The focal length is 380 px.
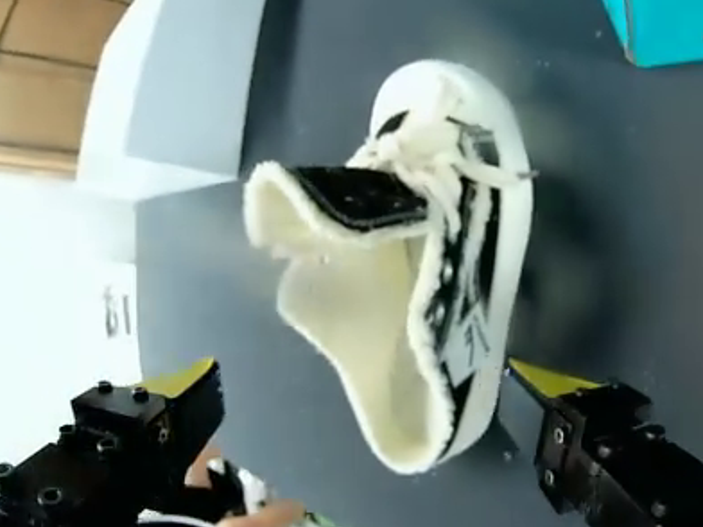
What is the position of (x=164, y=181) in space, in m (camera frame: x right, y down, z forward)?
(-0.251, -0.105, 0.456)

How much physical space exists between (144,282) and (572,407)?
715 millimetres

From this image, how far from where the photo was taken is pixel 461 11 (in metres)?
0.234

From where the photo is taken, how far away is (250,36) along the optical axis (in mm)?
405

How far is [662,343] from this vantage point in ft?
0.512

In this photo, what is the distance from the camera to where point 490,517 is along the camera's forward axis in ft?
0.714

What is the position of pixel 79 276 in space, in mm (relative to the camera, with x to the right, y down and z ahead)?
(-1075, 74, 1228)

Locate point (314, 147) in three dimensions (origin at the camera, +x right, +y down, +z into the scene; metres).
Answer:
(-0.034, -0.105, 0.336)

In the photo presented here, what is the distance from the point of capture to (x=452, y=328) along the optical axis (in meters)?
0.170

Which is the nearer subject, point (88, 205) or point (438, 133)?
point (438, 133)

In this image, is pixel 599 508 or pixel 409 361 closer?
pixel 599 508

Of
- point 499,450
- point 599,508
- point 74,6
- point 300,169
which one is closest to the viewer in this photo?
point 599,508

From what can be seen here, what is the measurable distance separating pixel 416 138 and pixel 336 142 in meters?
0.162

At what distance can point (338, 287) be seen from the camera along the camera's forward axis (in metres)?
0.211

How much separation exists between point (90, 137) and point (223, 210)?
320 mm

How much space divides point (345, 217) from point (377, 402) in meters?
0.144

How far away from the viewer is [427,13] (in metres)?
0.254

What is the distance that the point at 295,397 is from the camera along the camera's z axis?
0.350 metres

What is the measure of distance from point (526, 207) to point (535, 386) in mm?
139

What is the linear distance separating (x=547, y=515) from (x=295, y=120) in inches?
15.79

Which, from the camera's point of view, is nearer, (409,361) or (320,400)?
(409,361)

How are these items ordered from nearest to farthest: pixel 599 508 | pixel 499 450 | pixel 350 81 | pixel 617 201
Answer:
pixel 599 508 < pixel 617 201 < pixel 499 450 < pixel 350 81

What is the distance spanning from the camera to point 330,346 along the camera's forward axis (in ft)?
0.702
